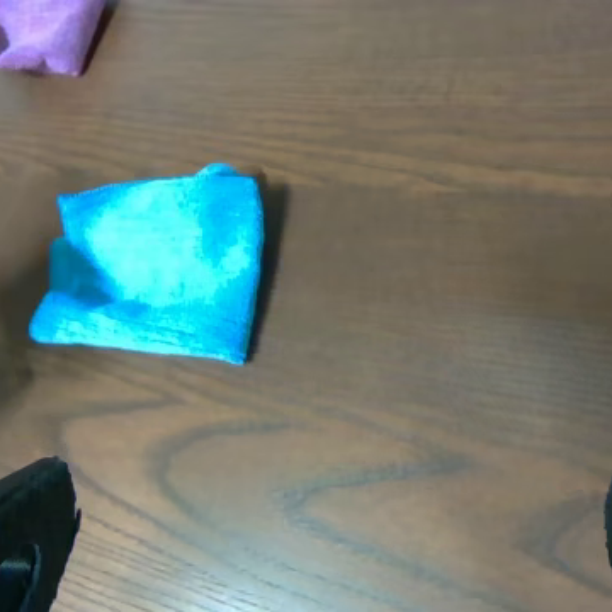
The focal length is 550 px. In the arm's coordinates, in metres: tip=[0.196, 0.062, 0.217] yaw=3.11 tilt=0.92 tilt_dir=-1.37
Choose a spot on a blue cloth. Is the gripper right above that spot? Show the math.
Blue cloth: pixel (155, 255)
Spot straight below the gripper: (457, 553)
Gap right in the image ~ -0.192 m
Gap up in the image ~ 0.193 m
Image right, in the arm's axes = (cos(yaw), sin(yaw)) = (cos(3.11), sin(3.11)) = (-1.000, 0.032)
Image up, in the arm's axes = (-sin(yaw), cos(yaw)) = (-0.032, -1.000)
Move = gap right * image right + gap up * image up = -0.192 * (-1.000, 0.032) + 0.193 * (-0.032, -1.000) = (0.186, -0.199) m
New position = tip + move = (0.196, 0.062) + (0.186, -0.199) = (0.382, -0.137) m
Distance to move = sqrt(0.186**2 + (-0.199)**2) = 0.272 m
Lined up (within 0.02 m)? 0.272 >= 0.02, so no
